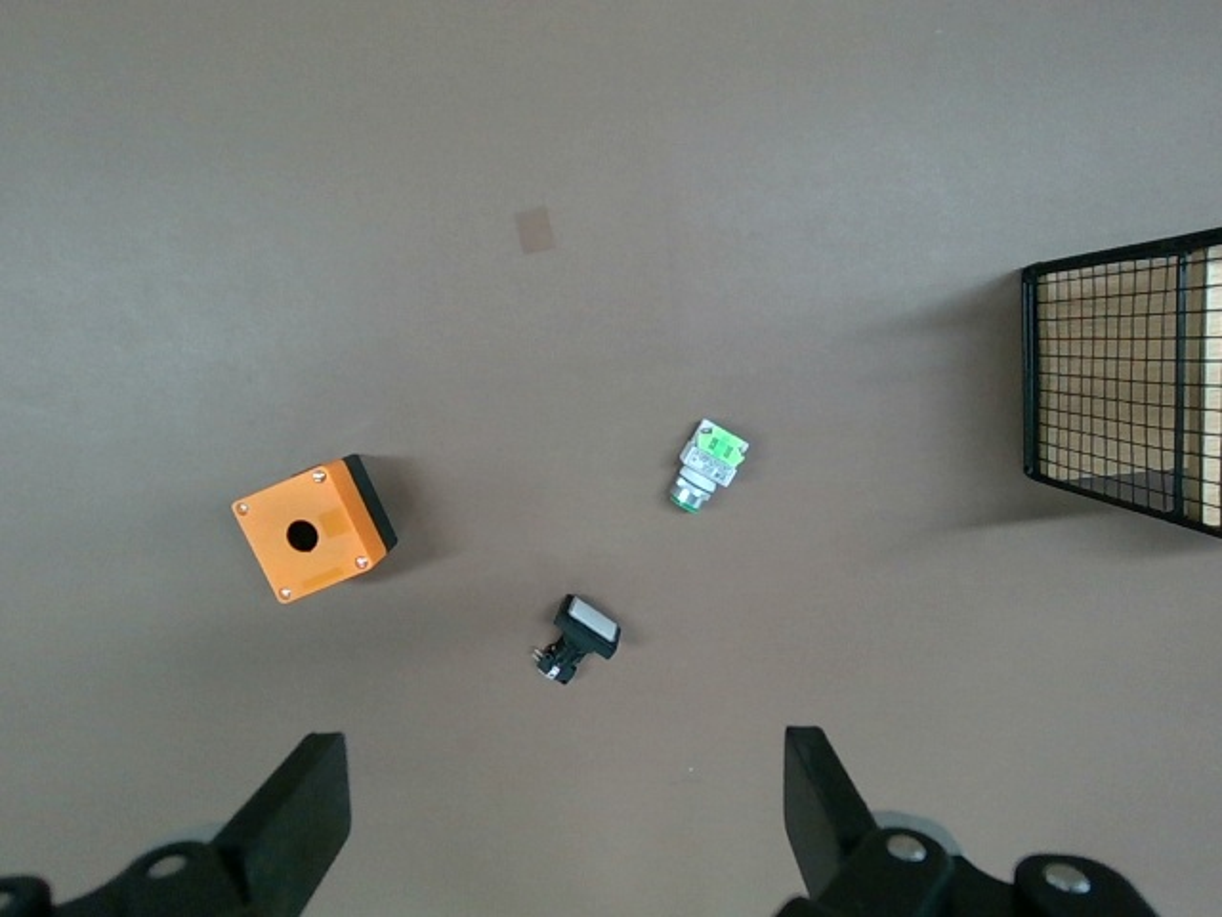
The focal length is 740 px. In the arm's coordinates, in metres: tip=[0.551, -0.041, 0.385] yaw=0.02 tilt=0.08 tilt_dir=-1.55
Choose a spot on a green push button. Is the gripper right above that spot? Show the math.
Green push button: at (709, 465)
Going straight down, the gripper lands at: (603, 460)
Offset right in the image ≈ 0.075 m
Offset up in the image ≈ -0.001 m
Image right, in the arm's axes = (cos(yaw), sin(yaw)) = (cos(0.02), sin(0.02)) = (1.000, 0.020)
Image up, in the arm's axes = (-sin(yaw), cos(yaw)) = (-0.020, 1.000)
Move = offset right × image right + offset up × image up = 0.075 × (1.000, 0.020) + (-0.001) × (-0.020, 1.000) = (0.075, 0.001) m
Target = tip + move = (0.551, -0.041) + (0.075, 0.001) = (0.626, -0.040) m
Distance to move = √(0.075² + 0.001²) = 0.075 m
Lined up (within 0.02 m)? 0.075 ≥ 0.02, so no
